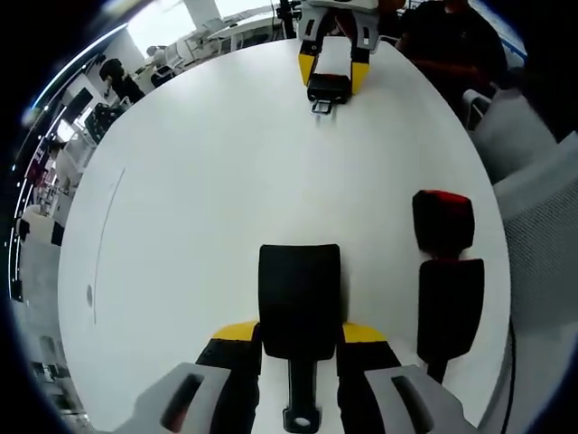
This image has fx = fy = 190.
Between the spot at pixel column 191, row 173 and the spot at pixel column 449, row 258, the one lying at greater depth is the spot at pixel column 191, row 173.
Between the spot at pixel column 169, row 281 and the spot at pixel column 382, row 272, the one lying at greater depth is the spot at pixel column 169, row 281.
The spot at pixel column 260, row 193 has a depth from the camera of one hundred seventy-two millimetres.
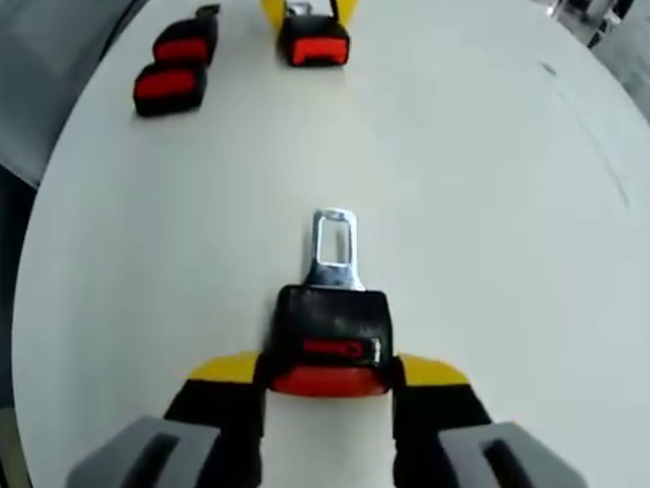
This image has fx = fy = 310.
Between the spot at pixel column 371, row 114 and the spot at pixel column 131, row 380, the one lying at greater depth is the spot at pixel column 371, row 114.
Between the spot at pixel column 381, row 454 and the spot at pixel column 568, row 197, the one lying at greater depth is the spot at pixel column 568, row 197.
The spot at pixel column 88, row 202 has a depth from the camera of one hundred forty-nine millimetres.
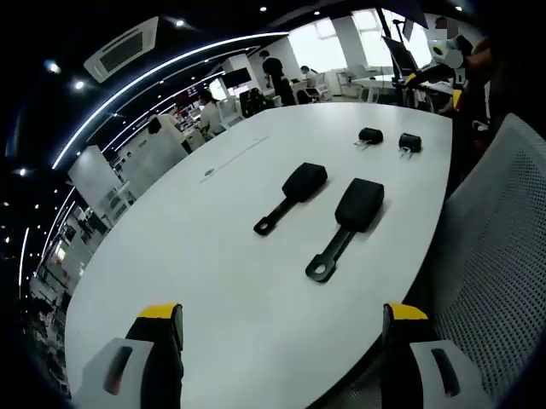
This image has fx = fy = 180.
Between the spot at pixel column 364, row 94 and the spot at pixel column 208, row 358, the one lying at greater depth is the spot at pixel column 364, row 94.
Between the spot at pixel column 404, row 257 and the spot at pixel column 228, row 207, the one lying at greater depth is the spot at pixel column 228, row 207.
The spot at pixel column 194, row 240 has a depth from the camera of three hundred forty-three millimetres.
